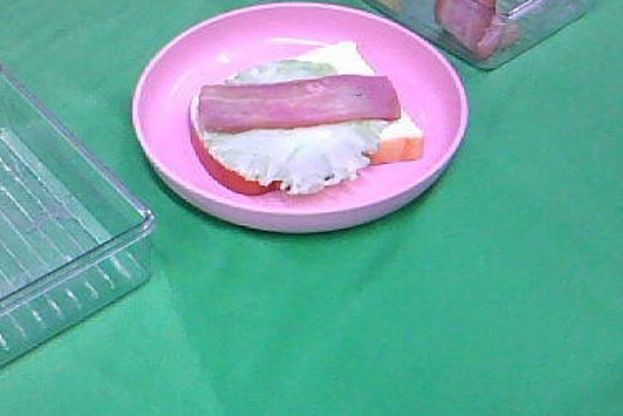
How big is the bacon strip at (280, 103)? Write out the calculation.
True size ≈ 12.6 cm
Opposite edges: (198, 110), (397, 95)
Size in the image = √((397 − 198)² + (110 − 95)²) = 200 px
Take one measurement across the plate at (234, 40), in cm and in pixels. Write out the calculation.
True size ≈ 20.8 cm
Opposite edges: (133, 116), (468, 116)
Size in the image = 468 − 133 = 335 px
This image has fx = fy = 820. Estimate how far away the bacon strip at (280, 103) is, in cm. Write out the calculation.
Depth = focal length × true size ÷ size in the image = 820 × 12.6 ÷ 200 = 51.7 cm
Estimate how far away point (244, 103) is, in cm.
51.7
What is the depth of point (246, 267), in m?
0.470
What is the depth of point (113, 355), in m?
0.432
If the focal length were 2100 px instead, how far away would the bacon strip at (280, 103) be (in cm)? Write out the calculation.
Depth = focal length × true size ÷ size in the image = 2100 × 12.6 ÷ 200 = 132.3 cm
